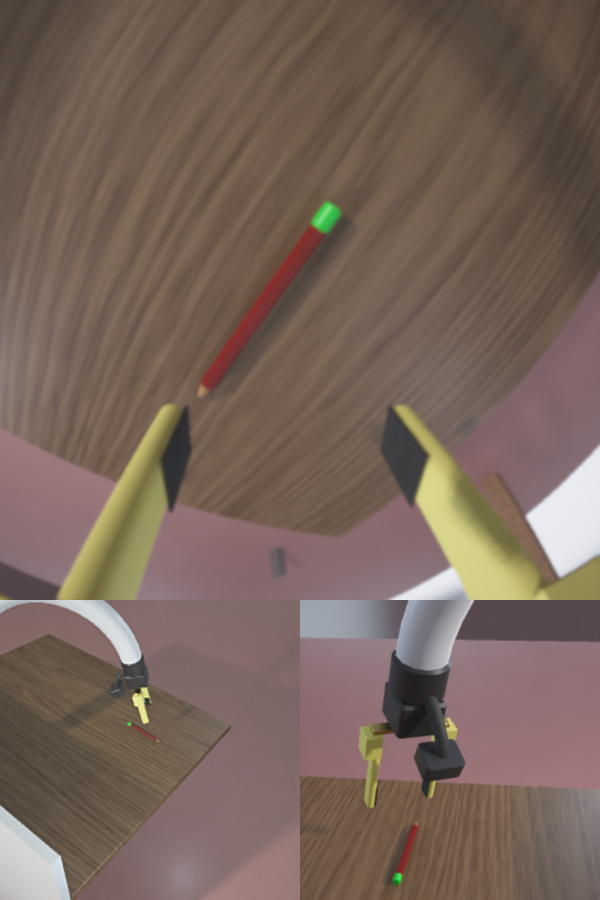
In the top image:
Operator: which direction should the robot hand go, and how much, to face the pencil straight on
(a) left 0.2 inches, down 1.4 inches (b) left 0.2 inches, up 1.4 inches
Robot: b
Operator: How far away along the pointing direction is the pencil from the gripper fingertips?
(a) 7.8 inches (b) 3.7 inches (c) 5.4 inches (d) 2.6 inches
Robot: d
